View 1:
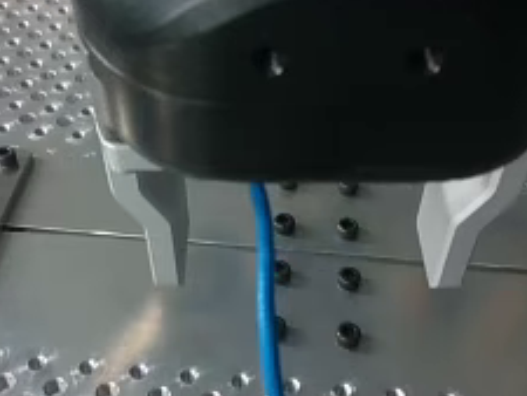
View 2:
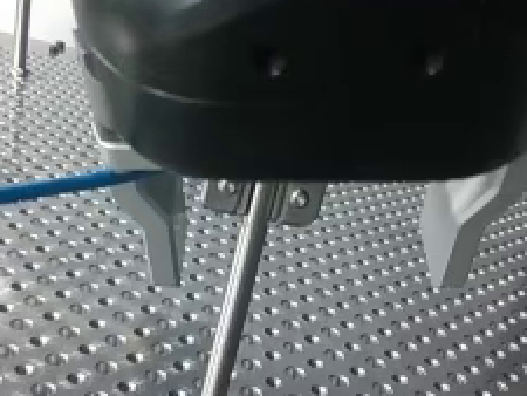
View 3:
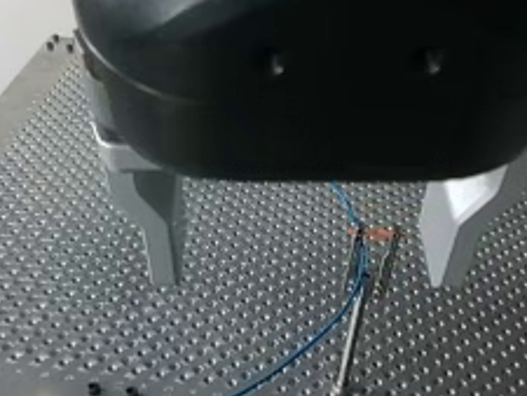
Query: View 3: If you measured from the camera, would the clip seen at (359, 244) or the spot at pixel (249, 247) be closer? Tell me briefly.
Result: The clip seen at (359, 244) is closer.
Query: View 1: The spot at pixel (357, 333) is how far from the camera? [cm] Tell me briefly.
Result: I'd say 28.5 cm.
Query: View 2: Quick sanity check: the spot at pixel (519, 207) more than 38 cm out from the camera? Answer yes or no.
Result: Yes
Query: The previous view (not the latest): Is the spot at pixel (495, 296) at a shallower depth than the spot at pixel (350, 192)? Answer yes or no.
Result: Yes
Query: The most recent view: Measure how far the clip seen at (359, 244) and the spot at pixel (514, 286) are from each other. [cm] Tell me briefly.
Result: Just about 28.9 cm.
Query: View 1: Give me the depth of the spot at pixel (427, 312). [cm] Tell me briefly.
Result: 30.1 cm, roughly.
